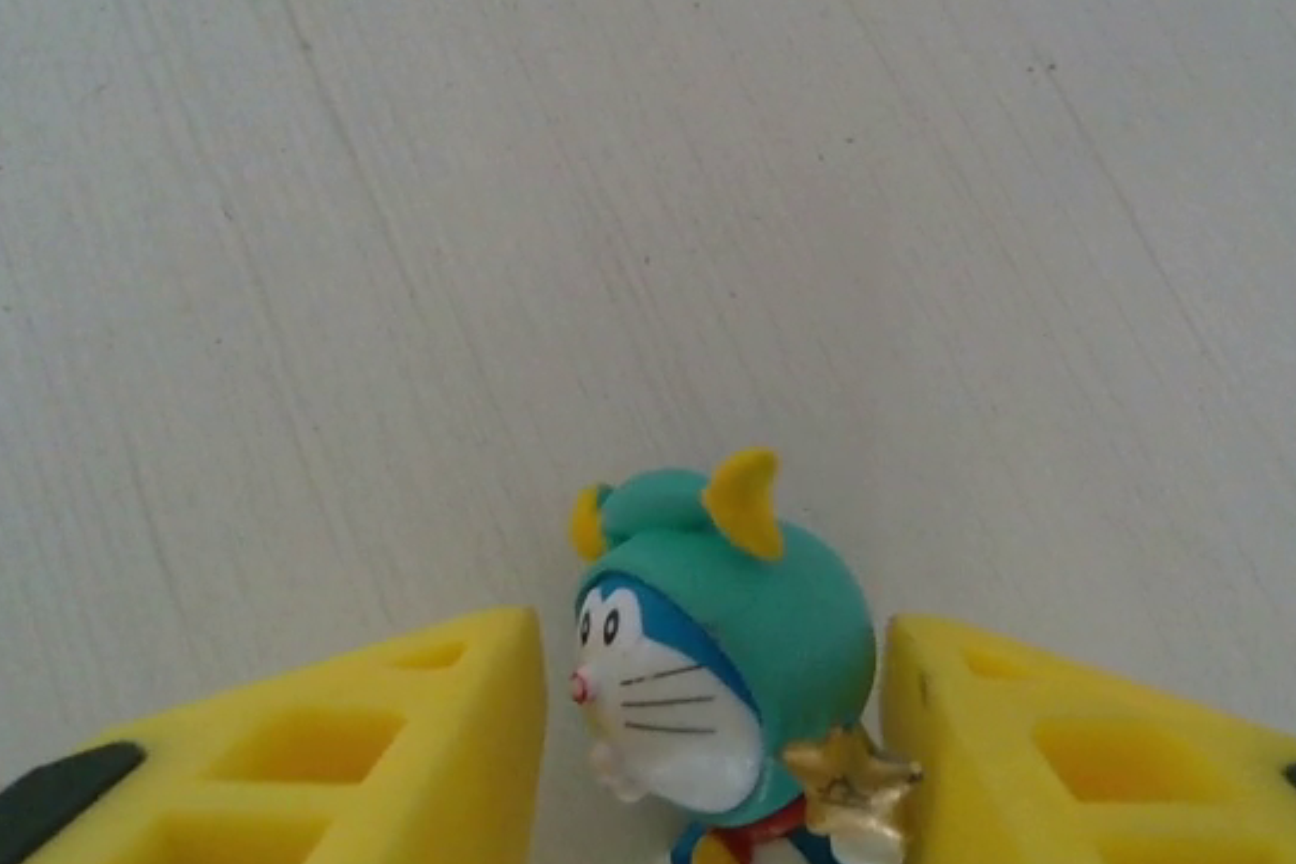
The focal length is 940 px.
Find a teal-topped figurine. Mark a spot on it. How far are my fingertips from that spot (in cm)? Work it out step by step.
Where the fingertips would meet: pixel (717, 662), depth ≈ 9.5 cm
Teal-topped figurine: pixel (724, 671), depth ≈ 7.9 cm
Ahead = object depth - fingertip depth = 7.9 - 9.5 = -1.6 cm
Right of the fingertips ≈ 0.0 cm
Down from the fingertips ≈ -0.4 cm
Total distance = sqrt(ahead^2 + right^2 + down^2) = sqrt((-1.6)^2 + 0.0^2 + (-0.4)^2) = 1.6 cm
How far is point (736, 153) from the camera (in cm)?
11.8
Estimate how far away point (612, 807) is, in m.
0.099
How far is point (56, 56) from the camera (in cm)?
11.3
